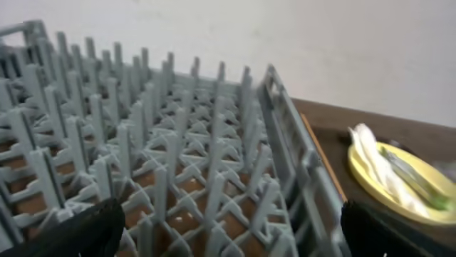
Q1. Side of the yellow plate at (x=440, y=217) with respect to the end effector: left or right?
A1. right

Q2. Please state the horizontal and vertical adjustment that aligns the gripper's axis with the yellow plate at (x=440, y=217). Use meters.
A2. right by 0.320 m, then down by 0.201 m

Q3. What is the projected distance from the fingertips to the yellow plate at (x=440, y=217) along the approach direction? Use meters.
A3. 0.184 m

